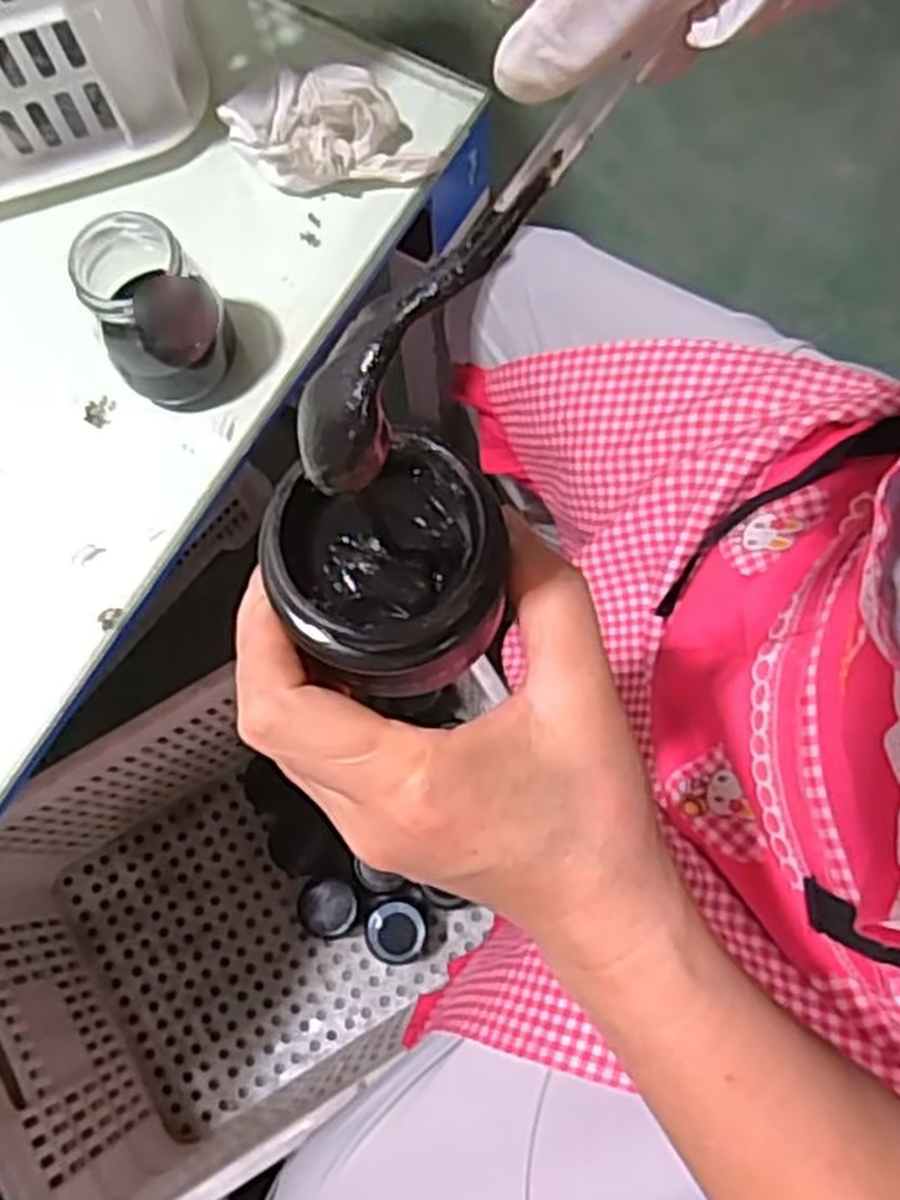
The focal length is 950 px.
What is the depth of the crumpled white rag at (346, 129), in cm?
55.4
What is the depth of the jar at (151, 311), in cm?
49.4
